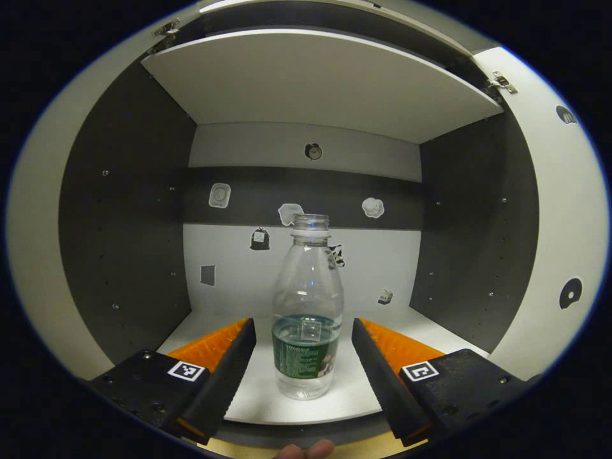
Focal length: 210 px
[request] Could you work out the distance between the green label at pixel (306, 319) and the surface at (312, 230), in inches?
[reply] 3.4 inches
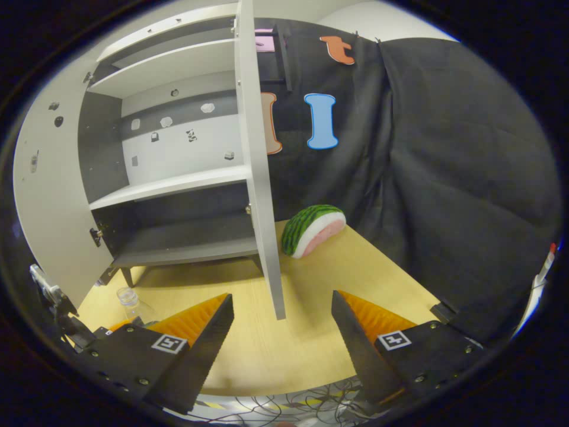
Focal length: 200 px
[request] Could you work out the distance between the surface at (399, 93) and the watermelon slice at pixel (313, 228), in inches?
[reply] 34.1 inches
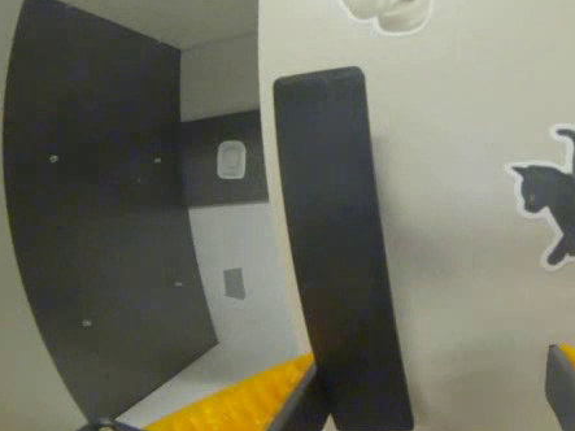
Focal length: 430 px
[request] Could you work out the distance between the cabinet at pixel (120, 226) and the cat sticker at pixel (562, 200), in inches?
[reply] 15.5 inches
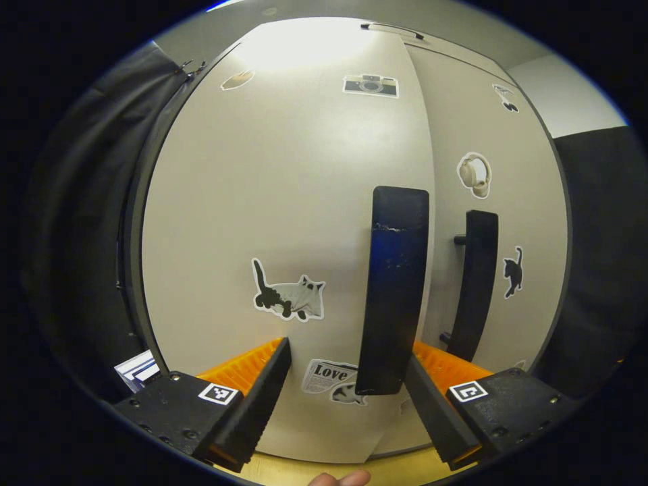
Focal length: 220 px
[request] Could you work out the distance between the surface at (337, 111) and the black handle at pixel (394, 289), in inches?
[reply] 6.2 inches
